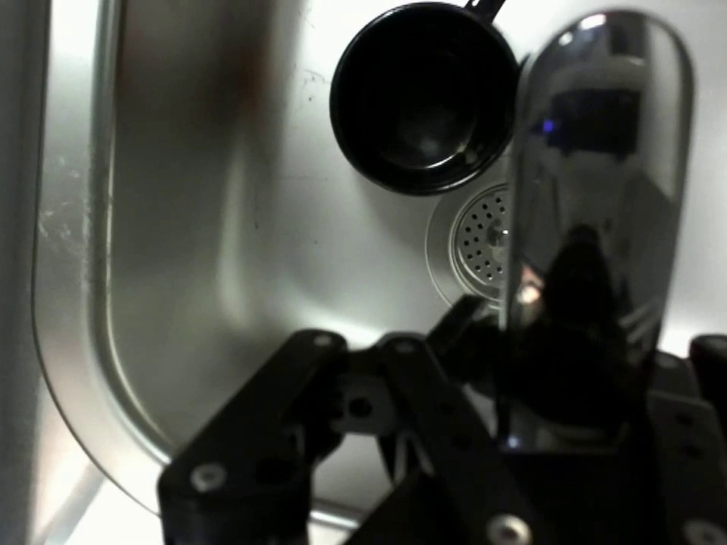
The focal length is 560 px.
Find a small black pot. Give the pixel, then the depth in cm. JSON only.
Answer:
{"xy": [424, 98], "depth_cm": 34.6}

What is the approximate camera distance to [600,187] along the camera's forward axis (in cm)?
11.5

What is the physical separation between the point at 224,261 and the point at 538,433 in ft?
0.96

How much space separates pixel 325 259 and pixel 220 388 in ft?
0.36

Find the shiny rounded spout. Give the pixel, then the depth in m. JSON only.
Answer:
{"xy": [602, 174], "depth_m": 0.114}

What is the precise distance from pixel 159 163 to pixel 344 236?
13.0cm

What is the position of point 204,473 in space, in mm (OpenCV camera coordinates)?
(-25, 32, 87)

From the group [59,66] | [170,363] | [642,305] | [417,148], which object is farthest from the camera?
[417,148]

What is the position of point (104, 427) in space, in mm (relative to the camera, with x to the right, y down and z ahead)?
(-125, 74, 265)

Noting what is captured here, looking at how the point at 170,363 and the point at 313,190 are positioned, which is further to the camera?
the point at 313,190

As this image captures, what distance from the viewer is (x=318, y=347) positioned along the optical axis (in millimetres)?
123

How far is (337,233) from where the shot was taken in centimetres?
38.0

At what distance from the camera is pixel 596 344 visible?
0.394 feet

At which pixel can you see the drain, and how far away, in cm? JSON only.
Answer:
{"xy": [482, 235], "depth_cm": 37.2}

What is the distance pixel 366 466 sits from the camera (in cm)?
30.6

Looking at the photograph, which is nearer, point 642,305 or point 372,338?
point 642,305

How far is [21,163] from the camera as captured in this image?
246 millimetres

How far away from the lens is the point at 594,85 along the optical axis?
11.4 cm

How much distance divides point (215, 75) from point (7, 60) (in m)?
0.13

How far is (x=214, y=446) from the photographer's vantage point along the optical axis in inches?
3.67
